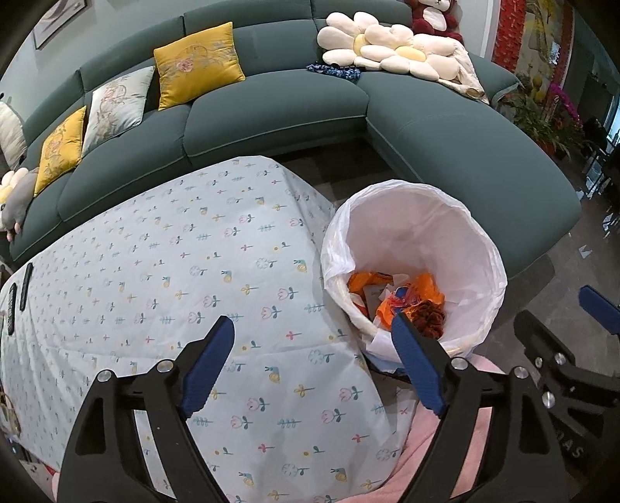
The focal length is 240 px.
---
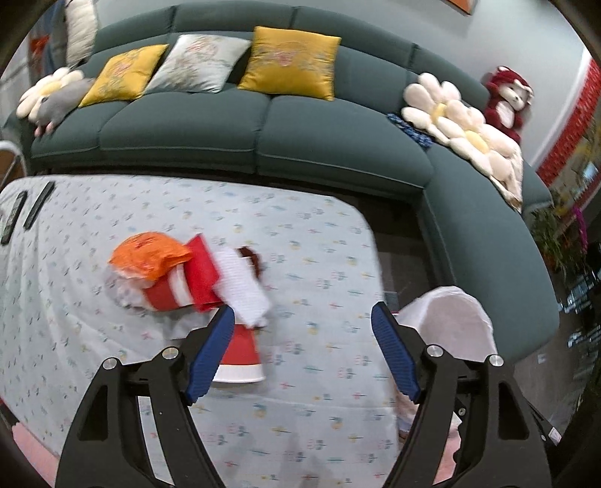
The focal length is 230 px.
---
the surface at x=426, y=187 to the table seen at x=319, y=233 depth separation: 42 centimetres.
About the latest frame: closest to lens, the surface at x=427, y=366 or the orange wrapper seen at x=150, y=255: The surface at x=427, y=366.
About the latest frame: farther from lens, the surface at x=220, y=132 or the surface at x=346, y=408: The surface at x=220, y=132.
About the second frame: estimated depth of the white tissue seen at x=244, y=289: 26 centimetres.
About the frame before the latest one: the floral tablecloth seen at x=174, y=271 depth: 30 centimetres.
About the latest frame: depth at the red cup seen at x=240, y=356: 23 centimetres.
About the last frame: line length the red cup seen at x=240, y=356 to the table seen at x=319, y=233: 24 centimetres.
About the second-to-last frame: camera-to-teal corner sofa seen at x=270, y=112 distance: 71 centimetres.
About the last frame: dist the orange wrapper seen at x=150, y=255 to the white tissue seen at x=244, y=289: 12 centimetres.
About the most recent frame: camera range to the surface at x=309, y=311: 31 centimetres.
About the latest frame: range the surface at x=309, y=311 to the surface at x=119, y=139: 93 centimetres.
